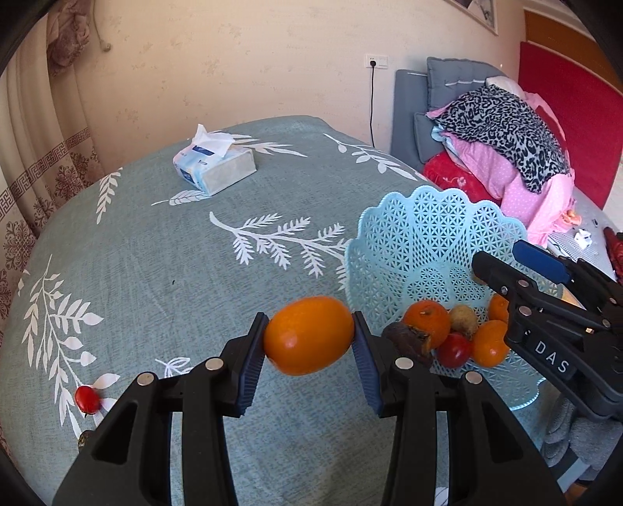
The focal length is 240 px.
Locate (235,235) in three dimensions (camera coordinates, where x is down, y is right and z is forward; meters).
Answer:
(-0.025, -0.084, 0.265)

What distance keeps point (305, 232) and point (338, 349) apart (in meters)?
0.18

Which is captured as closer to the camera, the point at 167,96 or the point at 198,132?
the point at 198,132

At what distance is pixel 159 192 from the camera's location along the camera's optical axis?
34.5 cm

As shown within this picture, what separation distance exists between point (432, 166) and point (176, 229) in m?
1.43

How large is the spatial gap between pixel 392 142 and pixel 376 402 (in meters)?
1.69

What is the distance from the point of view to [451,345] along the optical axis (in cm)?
14.7

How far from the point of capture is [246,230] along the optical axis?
0.27 metres

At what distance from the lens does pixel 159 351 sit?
0.17 m

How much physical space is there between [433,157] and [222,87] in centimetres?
124.4

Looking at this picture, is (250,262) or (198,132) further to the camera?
(198,132)

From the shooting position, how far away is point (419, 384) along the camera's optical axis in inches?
2.50

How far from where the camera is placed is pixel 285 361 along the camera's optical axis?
0.10 meters

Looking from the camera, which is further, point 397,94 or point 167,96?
point 397,94

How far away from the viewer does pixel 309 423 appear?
137 millimetres

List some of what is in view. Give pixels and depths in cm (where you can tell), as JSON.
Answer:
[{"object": "light blue lattice basket", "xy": [421, 238], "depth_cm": 22.7}, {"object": "small red tomato", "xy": [88, 399]}, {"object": "dark fruit", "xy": [84, 440]}, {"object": "tissue box", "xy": [214, 167], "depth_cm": 30.2}, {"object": "teal leaf-print bed cover", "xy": [156, 273], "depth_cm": 23.2}]

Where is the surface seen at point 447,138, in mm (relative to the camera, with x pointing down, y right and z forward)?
(-687, 804, 1098)

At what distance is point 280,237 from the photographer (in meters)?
0.26
